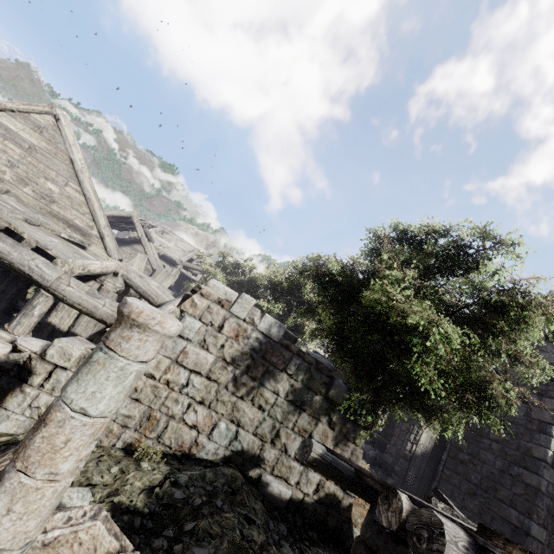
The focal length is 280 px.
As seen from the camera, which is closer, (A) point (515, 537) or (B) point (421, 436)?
(A) point (515, 537)

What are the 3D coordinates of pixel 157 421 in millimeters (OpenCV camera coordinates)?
(-2059, 2490, 4758)

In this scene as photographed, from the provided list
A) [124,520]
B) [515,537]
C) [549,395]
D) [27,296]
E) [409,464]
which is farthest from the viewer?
[27,296]

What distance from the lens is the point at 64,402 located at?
2271 millimetres

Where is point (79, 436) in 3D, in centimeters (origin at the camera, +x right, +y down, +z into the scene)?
(-161, 130, 225)

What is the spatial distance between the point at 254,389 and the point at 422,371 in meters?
3.00

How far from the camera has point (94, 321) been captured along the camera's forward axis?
8344 millimetres

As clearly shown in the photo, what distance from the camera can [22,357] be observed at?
4293 mm

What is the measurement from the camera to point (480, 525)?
193 cm

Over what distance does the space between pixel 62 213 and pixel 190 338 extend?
23.2 feet

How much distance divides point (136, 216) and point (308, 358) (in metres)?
16.7

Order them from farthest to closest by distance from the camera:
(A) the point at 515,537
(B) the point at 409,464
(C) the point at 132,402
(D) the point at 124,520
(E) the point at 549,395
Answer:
(B) the point at 409,464
(E) the point at 549,395
(A) the point at 515,537
(C) the point at 132,402
(D) the point at 124,520

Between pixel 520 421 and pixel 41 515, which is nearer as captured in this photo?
pixel 41 515

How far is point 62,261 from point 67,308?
2.33 metres

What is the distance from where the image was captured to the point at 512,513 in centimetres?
852

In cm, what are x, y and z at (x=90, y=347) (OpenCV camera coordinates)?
(-324, 123, 482)

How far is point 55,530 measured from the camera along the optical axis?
2430mm

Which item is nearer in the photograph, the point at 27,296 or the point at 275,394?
the point at 275,394

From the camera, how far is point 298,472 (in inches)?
211

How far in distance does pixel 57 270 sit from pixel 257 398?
555 cm

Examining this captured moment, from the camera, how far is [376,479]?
108 inches

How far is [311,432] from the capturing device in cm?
552

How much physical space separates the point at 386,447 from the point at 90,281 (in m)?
14.8
